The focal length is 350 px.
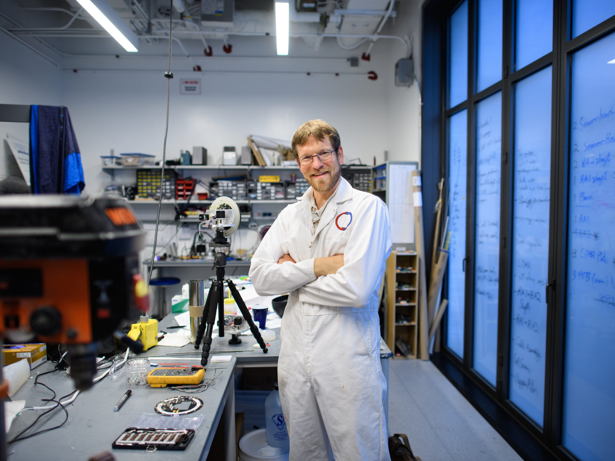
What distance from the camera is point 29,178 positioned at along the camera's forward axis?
101 inches

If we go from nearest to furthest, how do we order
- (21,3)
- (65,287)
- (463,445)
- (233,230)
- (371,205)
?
1. (65,287)
2. (371,205)
3. (233,230)
4. (463,445)
5. (21,3)

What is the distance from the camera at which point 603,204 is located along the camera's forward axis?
162cm

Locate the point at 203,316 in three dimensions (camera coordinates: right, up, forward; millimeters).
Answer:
(-453, -373, 1526)

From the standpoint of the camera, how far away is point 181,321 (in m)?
1.95

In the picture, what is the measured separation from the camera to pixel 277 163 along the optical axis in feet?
15.1

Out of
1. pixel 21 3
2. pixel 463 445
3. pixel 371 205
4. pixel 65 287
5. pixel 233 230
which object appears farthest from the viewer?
pixel 21 3

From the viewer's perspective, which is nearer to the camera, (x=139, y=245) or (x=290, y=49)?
(x=139, y=245)

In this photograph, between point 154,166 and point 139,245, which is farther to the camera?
point 154,166

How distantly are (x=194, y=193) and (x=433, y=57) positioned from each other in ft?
10.6

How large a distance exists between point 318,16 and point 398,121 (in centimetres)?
148

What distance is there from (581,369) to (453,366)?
1467 millimetres

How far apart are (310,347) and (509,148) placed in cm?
202

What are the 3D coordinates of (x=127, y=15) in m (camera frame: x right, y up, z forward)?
(-1.90, 2.27, 3.73)

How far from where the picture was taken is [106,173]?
4771 millimetres

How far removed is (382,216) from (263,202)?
129 inches

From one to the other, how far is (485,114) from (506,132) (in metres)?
0.41

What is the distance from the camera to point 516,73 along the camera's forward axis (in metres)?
2.27

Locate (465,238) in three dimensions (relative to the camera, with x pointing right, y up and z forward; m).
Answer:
(1.40, -0.07, 3.05)

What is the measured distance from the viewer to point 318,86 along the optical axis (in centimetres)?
483

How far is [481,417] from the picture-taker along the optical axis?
7.71 feet

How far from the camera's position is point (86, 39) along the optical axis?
186 inches
